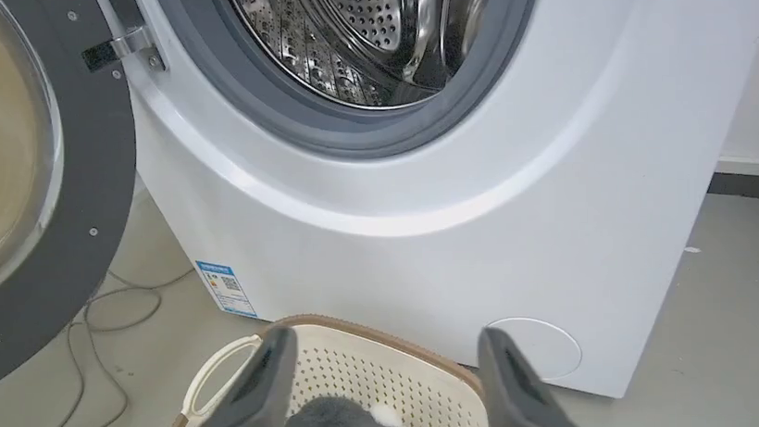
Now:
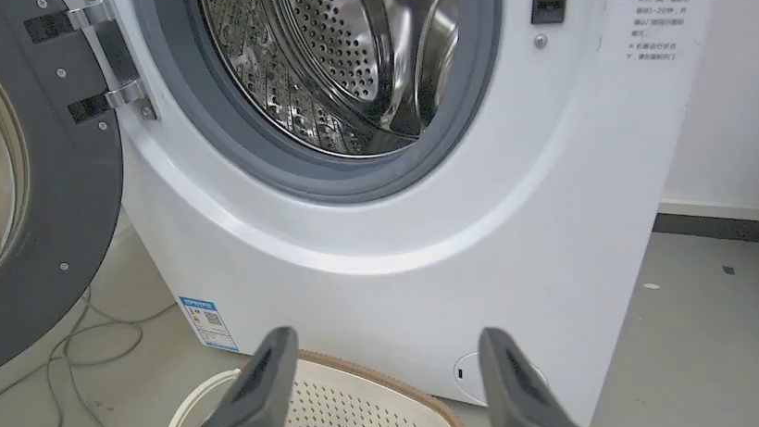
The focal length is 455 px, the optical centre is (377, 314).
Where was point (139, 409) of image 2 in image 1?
[159, 376]
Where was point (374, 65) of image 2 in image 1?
[397, 10]
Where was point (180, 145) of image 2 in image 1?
[190, 98]
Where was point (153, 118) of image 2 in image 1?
[161, 68]
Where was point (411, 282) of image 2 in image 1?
[437, 243]
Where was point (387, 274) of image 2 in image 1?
[411, 236]
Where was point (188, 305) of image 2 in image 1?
[205, 270]
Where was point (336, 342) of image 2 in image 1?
[357, 308]
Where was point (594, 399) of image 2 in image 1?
[630, 370]
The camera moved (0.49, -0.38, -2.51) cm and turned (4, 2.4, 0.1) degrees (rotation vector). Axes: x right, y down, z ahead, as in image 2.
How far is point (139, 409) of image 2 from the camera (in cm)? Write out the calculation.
In image 1: (159, 376)
Lens distortion: small
Corrected for the turn = (159, 376) rotated by (-4, -2.4, -0.1) degrees = (132, 411)
Disparity in x = 132 - 139 = -7 px, too small to triangulate
Depth ~ 72.2 cm
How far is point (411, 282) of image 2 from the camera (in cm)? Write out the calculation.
In image 1: (437, 243)
Lens distortion: small
Corrected for the turn = (437, 243) rotated by (-4, -2.4, -0.1) degrees = (417, 275)
Disparity in y = 275 - 282 = -7 px, too small to triangulate
Depth ~ 49.2 cm
